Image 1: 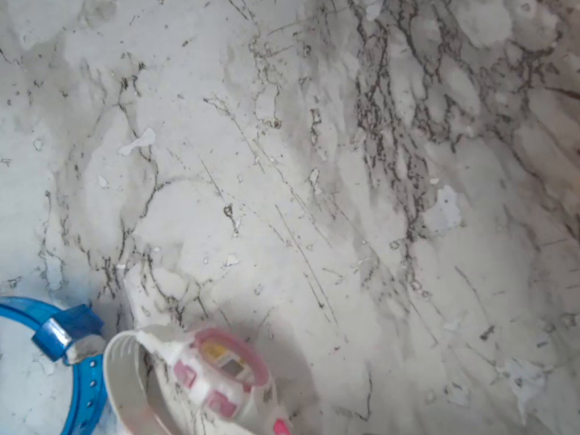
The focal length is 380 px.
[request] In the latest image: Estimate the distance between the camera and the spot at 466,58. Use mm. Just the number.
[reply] 162
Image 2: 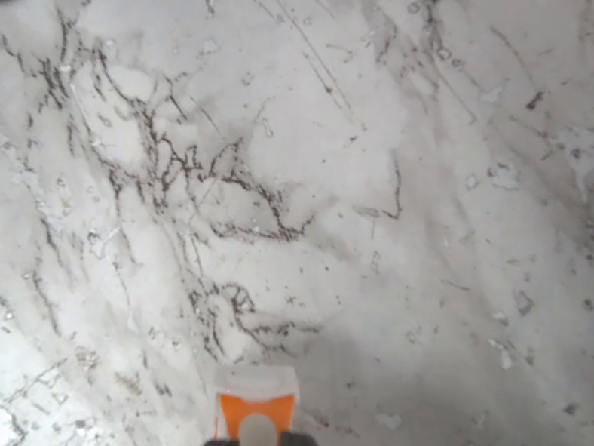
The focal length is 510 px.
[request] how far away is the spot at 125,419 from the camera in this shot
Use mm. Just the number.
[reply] 132
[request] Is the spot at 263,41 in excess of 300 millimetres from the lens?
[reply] No.
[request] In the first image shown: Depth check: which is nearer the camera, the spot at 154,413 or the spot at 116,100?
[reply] spot at 154,413
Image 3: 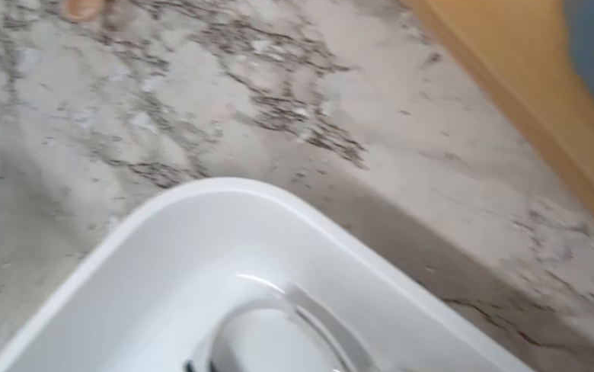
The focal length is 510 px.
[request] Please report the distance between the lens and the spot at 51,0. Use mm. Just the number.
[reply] 310
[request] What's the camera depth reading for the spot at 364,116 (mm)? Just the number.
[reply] 279
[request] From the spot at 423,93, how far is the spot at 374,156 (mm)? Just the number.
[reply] 45
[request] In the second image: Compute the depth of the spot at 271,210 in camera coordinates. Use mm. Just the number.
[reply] 139
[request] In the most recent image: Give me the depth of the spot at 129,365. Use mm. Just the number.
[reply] 221
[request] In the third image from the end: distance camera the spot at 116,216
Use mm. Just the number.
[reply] 148
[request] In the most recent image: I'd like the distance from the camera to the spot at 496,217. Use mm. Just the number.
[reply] 257
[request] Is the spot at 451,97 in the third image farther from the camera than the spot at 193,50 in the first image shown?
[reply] Yes.
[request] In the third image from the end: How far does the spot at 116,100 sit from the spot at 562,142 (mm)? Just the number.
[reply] 178
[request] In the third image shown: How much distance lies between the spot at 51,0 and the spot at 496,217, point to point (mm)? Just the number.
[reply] 284
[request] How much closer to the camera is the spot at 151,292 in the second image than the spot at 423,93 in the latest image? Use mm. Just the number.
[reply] 150
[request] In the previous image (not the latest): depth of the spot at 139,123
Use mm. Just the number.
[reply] 139
